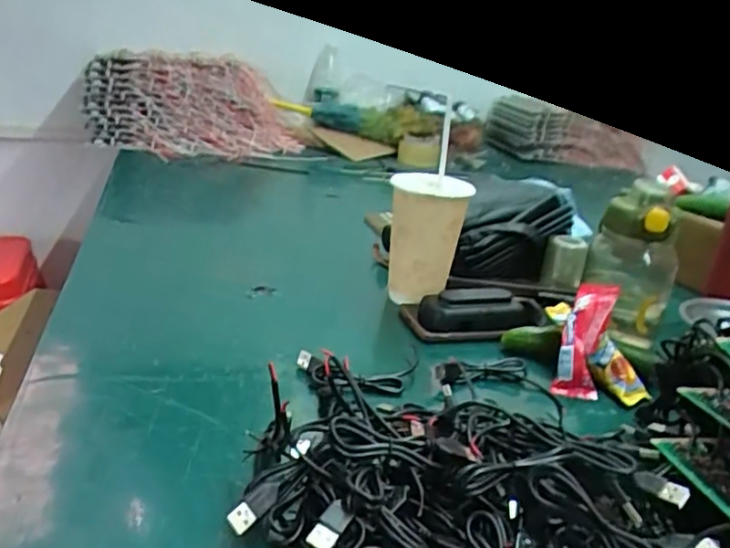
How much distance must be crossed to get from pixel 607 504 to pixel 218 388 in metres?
0.29

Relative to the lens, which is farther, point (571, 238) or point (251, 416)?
point (571, 238)

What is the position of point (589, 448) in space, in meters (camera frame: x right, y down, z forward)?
(0.140, 0.109, 0.389)

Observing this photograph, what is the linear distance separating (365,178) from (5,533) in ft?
3.50

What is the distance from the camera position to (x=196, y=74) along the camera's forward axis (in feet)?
4.04

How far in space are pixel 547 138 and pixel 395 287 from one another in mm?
1129

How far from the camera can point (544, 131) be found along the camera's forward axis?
65.47 inches

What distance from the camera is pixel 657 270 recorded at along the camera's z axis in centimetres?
65.1

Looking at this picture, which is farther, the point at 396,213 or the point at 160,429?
the point at 396,213

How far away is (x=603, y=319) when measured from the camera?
1.922 feet

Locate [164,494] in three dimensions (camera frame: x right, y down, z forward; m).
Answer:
(-0.122, 0.134, 0.377)

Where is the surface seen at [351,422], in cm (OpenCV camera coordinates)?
(-0.8, 8.6, 36.1)

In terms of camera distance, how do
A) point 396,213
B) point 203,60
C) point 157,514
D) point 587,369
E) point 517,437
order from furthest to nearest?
point 203,60 > point 396,213 > point 587,369 > point 517,437 > point 157,514

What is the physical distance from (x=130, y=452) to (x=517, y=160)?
140.9 cm

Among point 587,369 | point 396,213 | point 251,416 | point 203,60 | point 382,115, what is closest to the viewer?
point 251,416

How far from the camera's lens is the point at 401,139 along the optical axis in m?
1.52

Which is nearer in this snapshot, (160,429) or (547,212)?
(160,429)

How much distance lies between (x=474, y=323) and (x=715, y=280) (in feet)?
1.20

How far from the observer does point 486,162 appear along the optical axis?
1533mm

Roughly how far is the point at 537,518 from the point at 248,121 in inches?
42.00

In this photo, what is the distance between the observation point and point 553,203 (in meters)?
0.80

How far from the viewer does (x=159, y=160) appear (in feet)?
3.76

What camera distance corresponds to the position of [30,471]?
0.38 m
